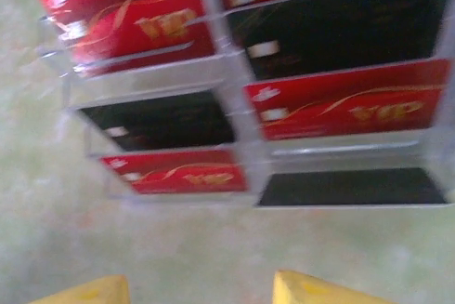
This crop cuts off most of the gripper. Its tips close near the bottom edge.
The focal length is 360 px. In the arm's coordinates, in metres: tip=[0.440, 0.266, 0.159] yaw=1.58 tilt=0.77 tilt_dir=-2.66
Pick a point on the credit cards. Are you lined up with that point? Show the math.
Credit cards: at (302, 45)
Where the gripper would land if lowered vertically: (294, 257)
Gap right in the image ≈ 0.024 m
Gap up in the image ≈ 0.098 m
Image right, in the arm's axes = (cos(yaw), sin(yaw)) = (cos(1.58), sin(1.58)) = (-0.009, 1.000)
Image up, in the arm's axes = (-sin(yaw), cos(yaw)) = (-1.000, -0.009)
Move = gap right × image right + gap up × image up = 0.024 × (-0.009, 1.000) + 0.098 × (-1.000, -0.009) = (-0.098, 0.023) m
Target = tip + move = (0.440, 0.266) + (-0.098, 0.023) = (0.342, 0.289) m
Length of the move = √((-0.098)² + 0.023²) = 0.101 m
Lined up (within 0.02 m)? 0.101 ≥ 0.02, so no
